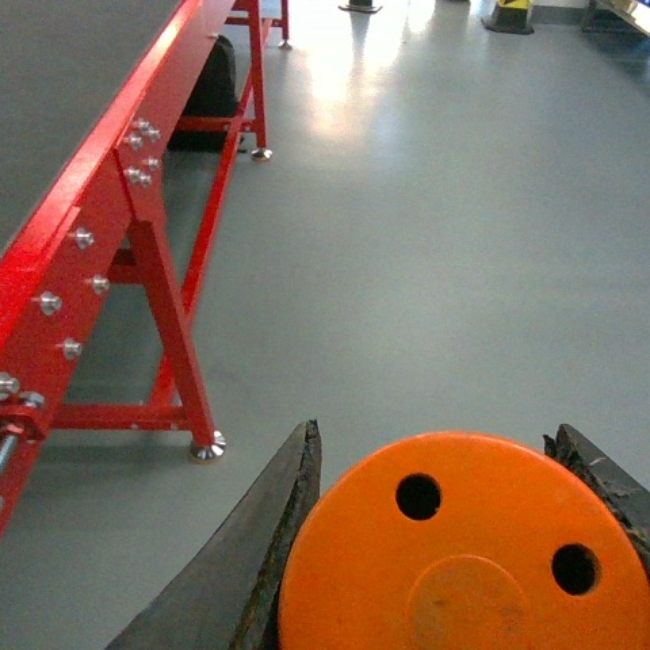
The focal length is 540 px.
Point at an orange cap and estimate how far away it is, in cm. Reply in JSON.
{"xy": [469, 555], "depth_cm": 6.6}
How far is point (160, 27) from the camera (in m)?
0.857
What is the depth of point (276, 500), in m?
0.076
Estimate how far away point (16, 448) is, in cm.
38.2
